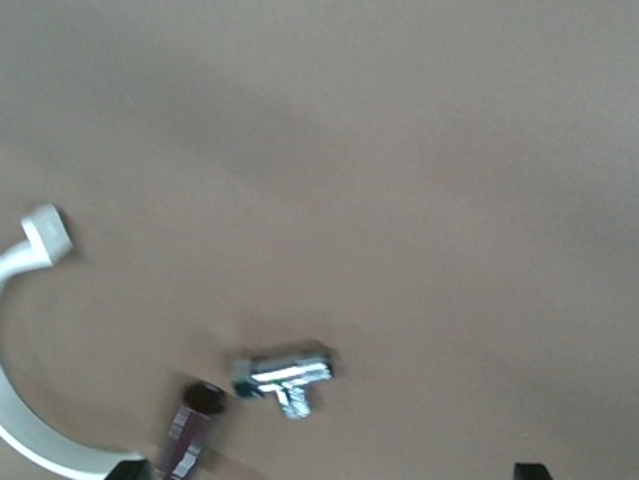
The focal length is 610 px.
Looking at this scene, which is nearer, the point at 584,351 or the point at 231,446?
the point at 584,351

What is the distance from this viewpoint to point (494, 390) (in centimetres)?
35.3

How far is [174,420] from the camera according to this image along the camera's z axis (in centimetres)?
40.6

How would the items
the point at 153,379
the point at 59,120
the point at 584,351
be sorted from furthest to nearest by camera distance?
the point at 153,379
the point at 59,120
the point at 584,351

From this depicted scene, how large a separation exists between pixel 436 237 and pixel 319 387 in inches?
4.75

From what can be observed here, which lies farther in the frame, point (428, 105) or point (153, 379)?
point (153, 379)

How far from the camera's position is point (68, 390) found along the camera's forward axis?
0.416 metres

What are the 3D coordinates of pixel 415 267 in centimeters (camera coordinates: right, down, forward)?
(5.4, 1.6, 33.9)

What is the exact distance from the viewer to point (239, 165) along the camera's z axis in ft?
1.123

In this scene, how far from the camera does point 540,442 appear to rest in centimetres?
35.7

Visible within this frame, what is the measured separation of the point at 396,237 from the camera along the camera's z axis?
13.23 inches

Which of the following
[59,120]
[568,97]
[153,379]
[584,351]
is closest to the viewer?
[568,97]

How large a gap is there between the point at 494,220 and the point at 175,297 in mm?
194

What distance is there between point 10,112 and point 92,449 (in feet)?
0.742

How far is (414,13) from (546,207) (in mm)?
119

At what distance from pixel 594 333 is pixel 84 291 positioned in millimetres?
305

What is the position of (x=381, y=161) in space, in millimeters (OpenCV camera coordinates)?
(33, -41, 325)

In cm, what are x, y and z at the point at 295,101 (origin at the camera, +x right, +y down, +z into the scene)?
(-1.2, -7.2, 32.5)

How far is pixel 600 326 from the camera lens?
0.327 metres

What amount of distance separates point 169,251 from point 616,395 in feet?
0.899

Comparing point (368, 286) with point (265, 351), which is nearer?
point (368, 286)

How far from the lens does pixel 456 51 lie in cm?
30.0

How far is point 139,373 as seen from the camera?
0.400m
